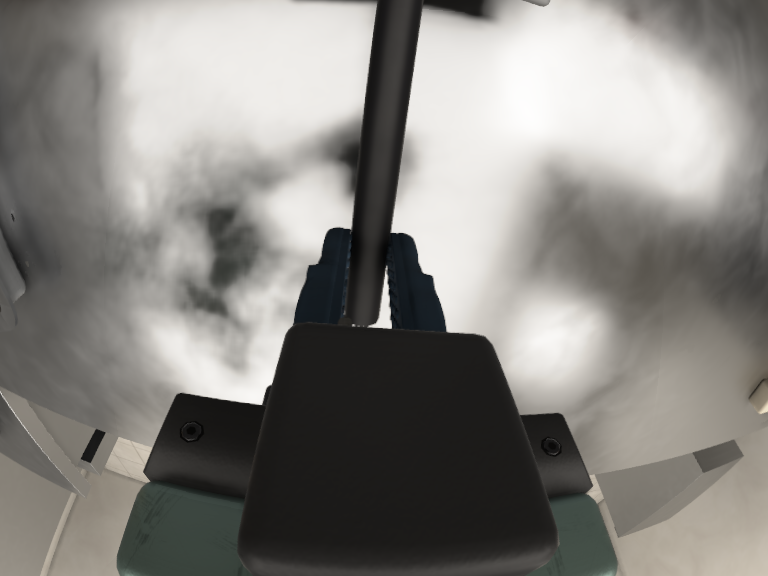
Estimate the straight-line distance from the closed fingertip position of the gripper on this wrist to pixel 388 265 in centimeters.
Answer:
1.7

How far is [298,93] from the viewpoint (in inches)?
6.52

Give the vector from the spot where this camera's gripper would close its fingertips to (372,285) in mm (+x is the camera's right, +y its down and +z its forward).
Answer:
(2, 19, -3)

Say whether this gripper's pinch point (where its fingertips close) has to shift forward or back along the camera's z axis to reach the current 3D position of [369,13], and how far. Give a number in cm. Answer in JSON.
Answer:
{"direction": "back", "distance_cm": 2.4}

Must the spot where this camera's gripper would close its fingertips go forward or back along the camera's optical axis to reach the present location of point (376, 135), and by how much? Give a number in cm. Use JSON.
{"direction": "back", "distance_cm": 3.7}

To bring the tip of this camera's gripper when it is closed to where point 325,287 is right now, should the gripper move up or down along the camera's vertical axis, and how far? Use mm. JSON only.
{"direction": "down", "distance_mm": 20}

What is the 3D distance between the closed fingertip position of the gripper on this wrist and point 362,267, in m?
0.01

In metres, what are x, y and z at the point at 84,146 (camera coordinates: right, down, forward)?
(-0.200, -0.095, 0.165)

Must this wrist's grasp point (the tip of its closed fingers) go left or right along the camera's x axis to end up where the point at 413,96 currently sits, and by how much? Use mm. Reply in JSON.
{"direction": "right", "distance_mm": 23}

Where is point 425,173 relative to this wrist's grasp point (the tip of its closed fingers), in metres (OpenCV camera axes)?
(0.030, -0.045, 0.025)

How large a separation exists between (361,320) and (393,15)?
137 mm

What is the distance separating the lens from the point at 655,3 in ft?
0.41

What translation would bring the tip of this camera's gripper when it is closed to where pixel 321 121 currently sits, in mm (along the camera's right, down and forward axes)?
(-27, -70, 8)

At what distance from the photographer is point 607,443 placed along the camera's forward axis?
14.74 inches

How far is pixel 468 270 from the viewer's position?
0.23m

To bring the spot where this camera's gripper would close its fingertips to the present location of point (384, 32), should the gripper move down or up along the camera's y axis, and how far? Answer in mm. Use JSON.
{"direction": "up", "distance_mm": 76}

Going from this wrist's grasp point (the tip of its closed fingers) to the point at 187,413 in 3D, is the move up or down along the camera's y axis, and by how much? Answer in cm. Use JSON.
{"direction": "down", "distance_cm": 4.3}

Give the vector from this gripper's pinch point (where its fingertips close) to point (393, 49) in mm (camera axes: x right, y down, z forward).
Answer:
(11, -70, -55)
